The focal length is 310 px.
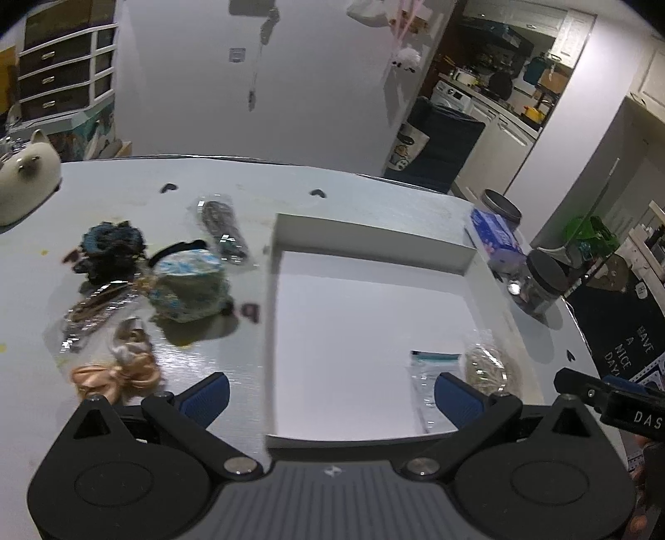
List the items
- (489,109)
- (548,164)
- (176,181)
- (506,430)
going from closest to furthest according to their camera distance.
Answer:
(506,430) → (176,181) → (548,164) → (489,109)

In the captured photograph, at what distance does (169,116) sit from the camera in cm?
89.6

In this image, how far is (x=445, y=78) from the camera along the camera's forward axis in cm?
228.2

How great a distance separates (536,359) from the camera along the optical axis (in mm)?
412

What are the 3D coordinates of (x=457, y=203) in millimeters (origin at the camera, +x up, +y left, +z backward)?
(231, -290, -648)

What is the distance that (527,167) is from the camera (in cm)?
156.5

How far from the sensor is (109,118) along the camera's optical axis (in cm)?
77.9

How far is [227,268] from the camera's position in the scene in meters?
0.37

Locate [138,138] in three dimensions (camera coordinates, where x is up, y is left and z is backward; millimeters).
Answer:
(658, 771, -928)

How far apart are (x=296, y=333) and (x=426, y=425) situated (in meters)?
0.17

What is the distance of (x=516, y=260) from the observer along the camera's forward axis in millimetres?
497

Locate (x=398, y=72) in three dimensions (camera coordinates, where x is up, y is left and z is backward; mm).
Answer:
(851, -246, -889)

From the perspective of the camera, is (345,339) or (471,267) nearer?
(345,339)

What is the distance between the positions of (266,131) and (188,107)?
1.064 ft

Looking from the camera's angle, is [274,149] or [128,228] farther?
[274,149]

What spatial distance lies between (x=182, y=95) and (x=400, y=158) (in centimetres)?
94.3

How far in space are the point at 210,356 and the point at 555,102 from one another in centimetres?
226.7

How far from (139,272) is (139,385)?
0.14 meters

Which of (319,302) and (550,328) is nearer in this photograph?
(319,302)

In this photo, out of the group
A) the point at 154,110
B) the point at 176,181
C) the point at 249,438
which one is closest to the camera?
the point at 249,438

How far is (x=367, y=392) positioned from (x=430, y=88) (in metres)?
3.37

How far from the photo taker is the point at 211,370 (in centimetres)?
28.5

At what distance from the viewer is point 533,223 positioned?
1561 mm
